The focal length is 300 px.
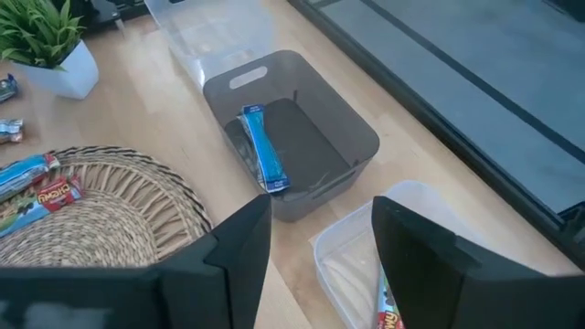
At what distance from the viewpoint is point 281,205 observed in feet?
1.01

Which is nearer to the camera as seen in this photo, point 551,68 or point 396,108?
point 396,108

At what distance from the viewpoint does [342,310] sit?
292mm

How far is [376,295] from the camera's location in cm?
31.4

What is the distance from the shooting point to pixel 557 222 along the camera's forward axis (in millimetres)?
339

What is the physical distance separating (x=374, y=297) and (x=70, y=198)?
0.37m

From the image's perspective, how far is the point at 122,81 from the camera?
1.552 feet

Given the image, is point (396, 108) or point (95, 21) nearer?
point (396, 108)

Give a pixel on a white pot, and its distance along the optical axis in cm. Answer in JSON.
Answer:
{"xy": [46, 41], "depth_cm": 36.7}

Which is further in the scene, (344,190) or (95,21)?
(95,21)

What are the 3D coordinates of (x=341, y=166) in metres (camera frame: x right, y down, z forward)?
(0.067, 0.003, 0.397)

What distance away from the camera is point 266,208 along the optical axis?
93 millimetres

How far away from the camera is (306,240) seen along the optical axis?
34.6 cm

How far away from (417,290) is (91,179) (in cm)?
41.6

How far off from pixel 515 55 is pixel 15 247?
2388mm

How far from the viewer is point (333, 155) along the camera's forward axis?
1.331ft

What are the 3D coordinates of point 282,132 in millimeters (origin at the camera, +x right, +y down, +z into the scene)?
(-12, -46, 424)

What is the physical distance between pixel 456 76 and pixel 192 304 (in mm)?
2011
